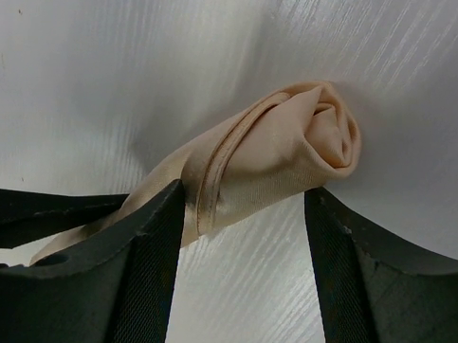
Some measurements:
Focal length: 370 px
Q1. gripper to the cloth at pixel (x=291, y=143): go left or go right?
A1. Right.

